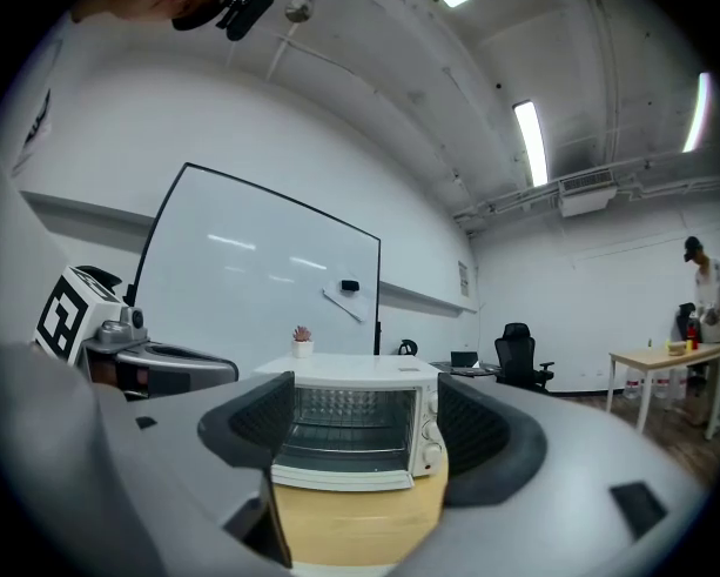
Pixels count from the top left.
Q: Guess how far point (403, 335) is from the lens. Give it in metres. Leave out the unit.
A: 1.627
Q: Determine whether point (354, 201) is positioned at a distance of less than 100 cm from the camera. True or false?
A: False.
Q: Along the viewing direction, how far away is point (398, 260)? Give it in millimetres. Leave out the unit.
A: 1529
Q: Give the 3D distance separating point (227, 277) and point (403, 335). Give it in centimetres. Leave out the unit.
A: 146.9
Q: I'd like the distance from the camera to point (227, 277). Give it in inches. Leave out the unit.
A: 23.7
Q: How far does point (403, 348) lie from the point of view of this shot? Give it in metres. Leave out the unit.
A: 1.493
